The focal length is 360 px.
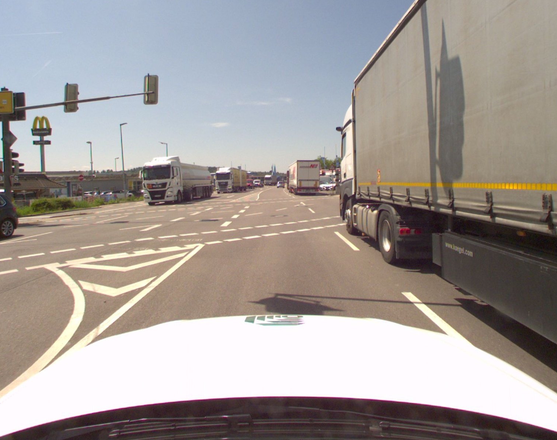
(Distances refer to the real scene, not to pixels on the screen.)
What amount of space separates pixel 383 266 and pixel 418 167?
207cm

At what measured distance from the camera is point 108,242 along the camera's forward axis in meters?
9.41

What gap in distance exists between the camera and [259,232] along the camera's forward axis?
36.1 feet

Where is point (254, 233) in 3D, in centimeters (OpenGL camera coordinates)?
(-70, -37, -1058)

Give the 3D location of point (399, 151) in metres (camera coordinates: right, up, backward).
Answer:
(1.94, 1.09, -5.70)

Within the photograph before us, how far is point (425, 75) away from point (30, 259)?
8.22 meters

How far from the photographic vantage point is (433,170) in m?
4.53

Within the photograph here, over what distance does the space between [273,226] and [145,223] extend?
5.55 m

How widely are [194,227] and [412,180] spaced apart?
8.56 metres

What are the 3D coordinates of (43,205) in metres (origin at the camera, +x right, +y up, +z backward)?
(-17.02, 1.03, -25.49)

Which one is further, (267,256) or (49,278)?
(267,256)

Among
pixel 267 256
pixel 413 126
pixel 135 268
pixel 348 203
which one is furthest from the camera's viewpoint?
pixel 348 203

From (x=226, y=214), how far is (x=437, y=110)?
13576mm

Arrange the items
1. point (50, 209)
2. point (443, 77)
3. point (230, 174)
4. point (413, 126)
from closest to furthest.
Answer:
point (443, 77)
point (413, 126)
point (50, 209)
point (230, 174)

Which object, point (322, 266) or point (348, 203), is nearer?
point (322, 266)

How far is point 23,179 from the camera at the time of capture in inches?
1634

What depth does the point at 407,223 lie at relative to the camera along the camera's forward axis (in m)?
5.77

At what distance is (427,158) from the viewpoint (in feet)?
15.3

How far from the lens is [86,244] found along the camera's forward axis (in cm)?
925

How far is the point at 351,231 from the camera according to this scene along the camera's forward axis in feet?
32.8

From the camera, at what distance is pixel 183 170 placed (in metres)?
29.9

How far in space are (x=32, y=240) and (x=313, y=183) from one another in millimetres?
30830

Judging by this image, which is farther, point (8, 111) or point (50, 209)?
point (50, 209)
